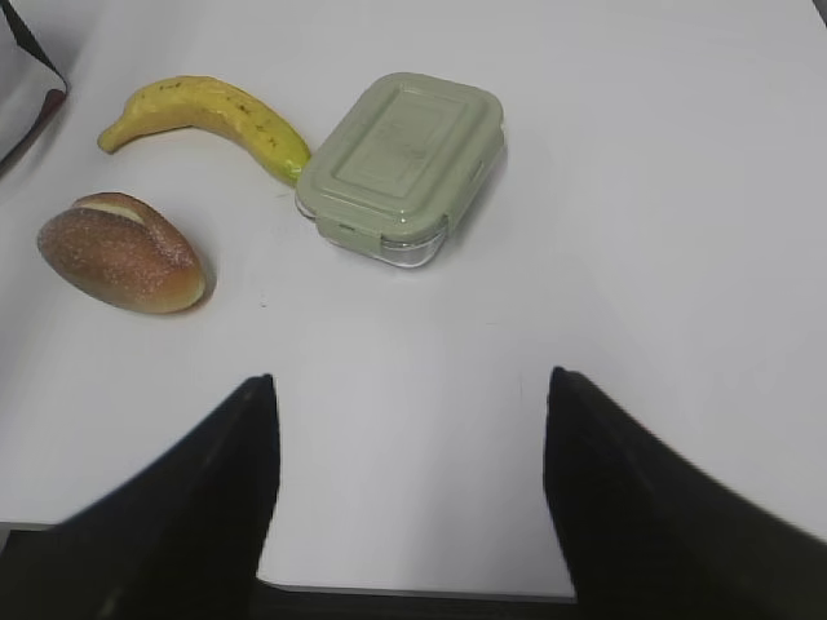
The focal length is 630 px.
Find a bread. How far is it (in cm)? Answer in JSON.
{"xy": [110, 244], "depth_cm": 37.8}
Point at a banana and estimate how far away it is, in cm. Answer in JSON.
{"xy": [211, 103], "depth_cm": 48.4}
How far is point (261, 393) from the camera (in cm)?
10.8
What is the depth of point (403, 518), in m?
0.331
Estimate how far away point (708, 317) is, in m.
0.383
